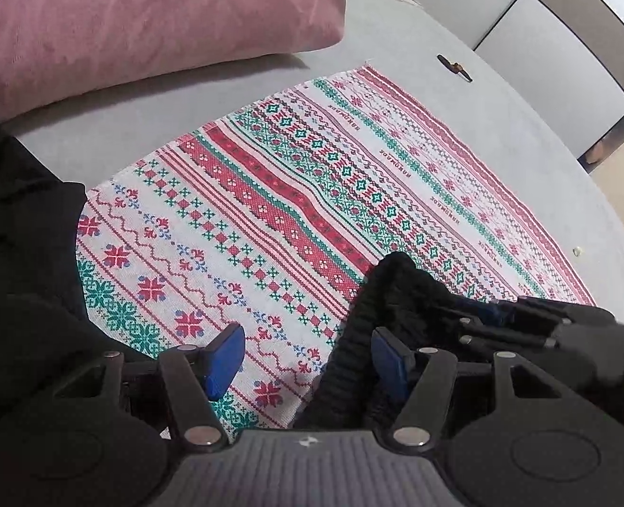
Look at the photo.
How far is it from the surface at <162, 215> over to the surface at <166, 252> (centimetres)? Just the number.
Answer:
2.6
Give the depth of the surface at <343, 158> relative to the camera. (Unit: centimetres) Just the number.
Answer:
31.2
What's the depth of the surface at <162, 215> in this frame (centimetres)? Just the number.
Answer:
20.5
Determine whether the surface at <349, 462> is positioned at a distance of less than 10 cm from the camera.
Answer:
Yes
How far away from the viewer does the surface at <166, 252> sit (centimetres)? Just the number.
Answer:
19.6
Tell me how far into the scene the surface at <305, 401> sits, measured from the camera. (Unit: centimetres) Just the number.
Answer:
18.8
